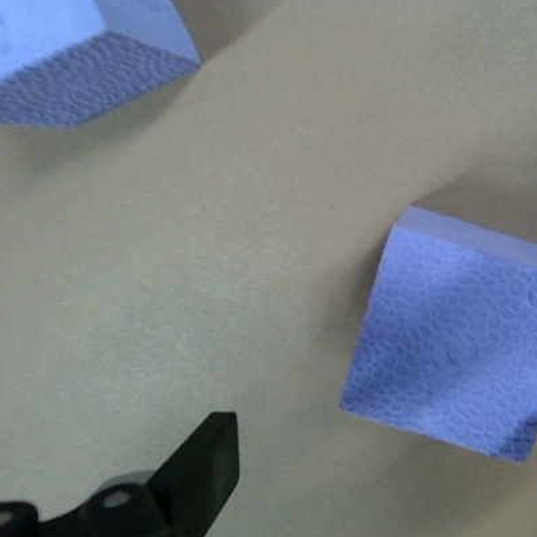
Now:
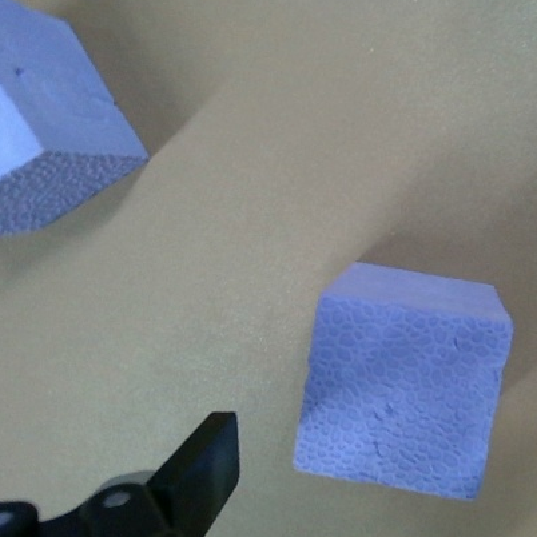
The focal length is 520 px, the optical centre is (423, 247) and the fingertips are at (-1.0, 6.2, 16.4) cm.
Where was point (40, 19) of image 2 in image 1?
out of view
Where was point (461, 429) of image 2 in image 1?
[522, 388]
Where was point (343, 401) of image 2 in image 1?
[402, 344]
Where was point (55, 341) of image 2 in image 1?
[77, 249]
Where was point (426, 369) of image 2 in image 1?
[495, 320]
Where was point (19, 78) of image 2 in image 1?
out of view
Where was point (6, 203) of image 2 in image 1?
[49, 86]
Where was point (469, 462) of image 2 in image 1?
[524, 424]
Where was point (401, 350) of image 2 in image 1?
[471, 298]
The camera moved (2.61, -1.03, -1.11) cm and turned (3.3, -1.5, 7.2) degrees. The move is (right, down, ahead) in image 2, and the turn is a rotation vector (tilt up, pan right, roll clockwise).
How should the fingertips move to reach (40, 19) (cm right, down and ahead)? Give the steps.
Same point in image 1: out of view, so can't triangulate
Estimated depth ~ 18.3 cm
Right of the camera = (x - centre x) * depth / focal length = (40 - 423) * 18.3 / 520 = -13.5 cm
Down from the camera = (y - centre y) * depth / focal length = (19 - 247) * 18.3 / 520 = -8.0 cm
Offset = (right, down, depth) - fingertips = (-13.5, -8.0, 18.3) - (-1.0, 6.2, 16.4) = (-12.5, -14.2, 1.9) cm
Is that point where the fingertips would close? no
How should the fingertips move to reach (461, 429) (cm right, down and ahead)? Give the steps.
Same point in image 1: (522, 388)
Lens distortion: small
With the camera's turn undone = (522, 388) rotated by (-3.3, 1.5, -7.2) degrees = (557, 407)
Shift in x = 557 - 461 = 96 px
Pixels from centre = 557 - 423 = 134 px
Depth = (focal length * move right - pixels from centre * move ahead) / shift = (520 * 2.61 - 134 * (-1.11)) / 96 = (1357.2 - (-148.74)) / 96 = 1505.94 / 96 = 15.7 cm
Right of the camera = (x - centre x) * depth / focal length = (461 - 423) * 15.7 / 520 = 1.1 cm
Down from the camera = (y - centre y) * depth / focal length = (429 - 247) * 15.7 / 520 = 5.5 cm
Offset = (right, down, depth) - fingertips = (1.1, 5.5, 15.7) - (-1.0, 6.2, 16.4) = (2.1, -0.7, -0.7) cm
Is that point where the fingertips would close? maybe
